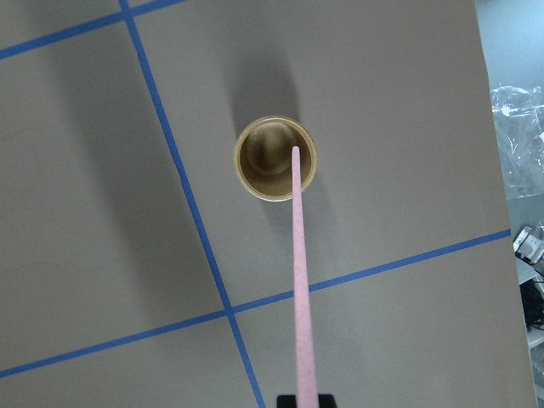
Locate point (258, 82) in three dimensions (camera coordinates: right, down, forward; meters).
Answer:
(-0.017, -0.148, 0.482)

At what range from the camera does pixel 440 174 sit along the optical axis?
51.6 cm

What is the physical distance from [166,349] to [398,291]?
0.338 meters

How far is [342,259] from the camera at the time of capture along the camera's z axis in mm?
538

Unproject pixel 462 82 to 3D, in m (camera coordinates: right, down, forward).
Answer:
(0.237, -0.150, 0.490)

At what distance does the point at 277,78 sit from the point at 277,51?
0.103 feet

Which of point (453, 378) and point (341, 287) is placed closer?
point (341, 287)

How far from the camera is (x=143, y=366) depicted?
564 millimetres

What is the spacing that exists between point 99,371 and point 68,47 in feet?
1.435

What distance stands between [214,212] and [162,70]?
7.38 inches

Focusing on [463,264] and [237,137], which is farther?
[463,264]

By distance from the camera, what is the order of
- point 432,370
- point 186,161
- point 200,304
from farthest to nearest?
point 432,370 > point 200,304 > point 186,161

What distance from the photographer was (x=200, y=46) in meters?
0.470

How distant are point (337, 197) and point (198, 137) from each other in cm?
19.6

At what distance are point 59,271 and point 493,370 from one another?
25.19 inches

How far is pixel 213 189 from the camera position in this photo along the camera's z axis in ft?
1.672

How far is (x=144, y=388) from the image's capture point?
572 mm

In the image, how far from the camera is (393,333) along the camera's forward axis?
56.6 cm

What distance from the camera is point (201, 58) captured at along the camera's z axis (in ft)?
1.553

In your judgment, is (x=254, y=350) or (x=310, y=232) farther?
(x=254, y=350)

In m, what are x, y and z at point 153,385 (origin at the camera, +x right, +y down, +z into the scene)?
(-0.174, 0.266, 0.572)

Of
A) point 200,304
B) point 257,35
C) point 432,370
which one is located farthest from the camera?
point 432,370

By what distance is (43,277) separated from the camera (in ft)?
1.734
